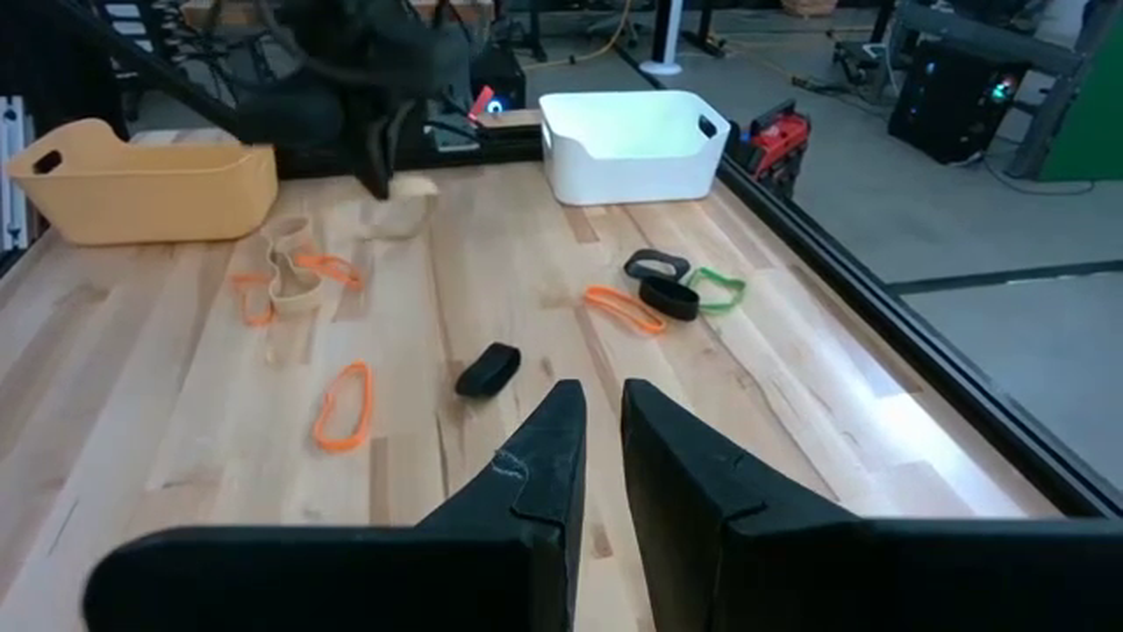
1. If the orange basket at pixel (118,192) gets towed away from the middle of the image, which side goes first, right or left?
left
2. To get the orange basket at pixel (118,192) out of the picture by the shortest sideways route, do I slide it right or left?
left
